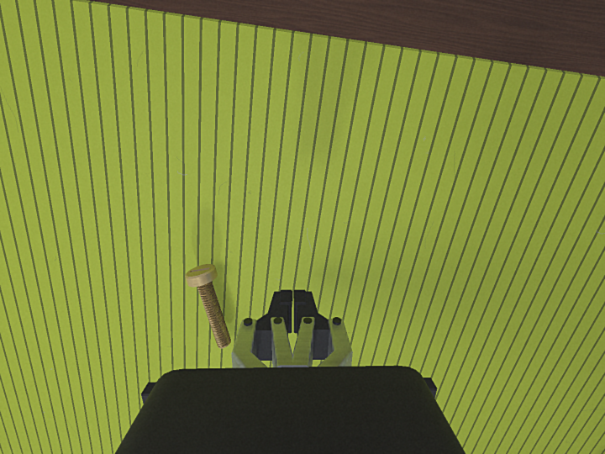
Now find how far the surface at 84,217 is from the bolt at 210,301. 4.7 in
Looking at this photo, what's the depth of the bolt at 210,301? 7.7 in
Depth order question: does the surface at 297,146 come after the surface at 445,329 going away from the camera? No
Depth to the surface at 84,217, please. 7.7 in
